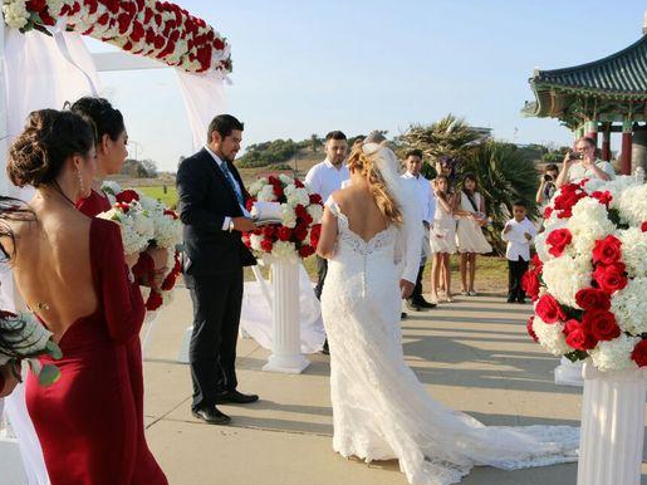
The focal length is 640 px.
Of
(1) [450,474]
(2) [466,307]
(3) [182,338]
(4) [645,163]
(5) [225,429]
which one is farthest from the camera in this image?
(4) [645,163]

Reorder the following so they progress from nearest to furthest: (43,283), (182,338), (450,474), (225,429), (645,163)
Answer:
1. (43,283)
2. (450,474)
3. (225,429)
4. (182,338)
5. (645,163)

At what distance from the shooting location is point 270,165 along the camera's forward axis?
84.2ft

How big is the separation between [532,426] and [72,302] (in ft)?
11.6

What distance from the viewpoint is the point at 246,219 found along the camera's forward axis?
194 inches

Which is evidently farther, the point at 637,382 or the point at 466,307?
the point at 466,307

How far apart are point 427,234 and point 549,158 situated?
102 feet

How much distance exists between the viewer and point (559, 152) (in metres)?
38.9

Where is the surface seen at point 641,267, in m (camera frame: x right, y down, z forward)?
(1.39, 0.11, 2.77)

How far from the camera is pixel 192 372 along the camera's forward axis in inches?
193

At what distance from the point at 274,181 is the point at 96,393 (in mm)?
4065

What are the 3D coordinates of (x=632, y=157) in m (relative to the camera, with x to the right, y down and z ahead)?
(12.85, -3.53, 26.36)

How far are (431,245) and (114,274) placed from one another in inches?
300

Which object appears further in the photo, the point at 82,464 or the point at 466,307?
the point at 466,307

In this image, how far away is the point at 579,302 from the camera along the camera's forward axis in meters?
2.81

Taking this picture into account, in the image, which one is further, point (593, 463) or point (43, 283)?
point (593, 463)

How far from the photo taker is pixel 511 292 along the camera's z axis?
980 cm

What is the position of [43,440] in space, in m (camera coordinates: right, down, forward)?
(-1.13, 0.80, 2.57)

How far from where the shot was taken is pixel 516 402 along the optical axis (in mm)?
5359

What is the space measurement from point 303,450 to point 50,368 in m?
2.95

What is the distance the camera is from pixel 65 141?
8.14 ft

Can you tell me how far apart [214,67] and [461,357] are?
429 centimetres

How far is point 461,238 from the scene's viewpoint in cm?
989
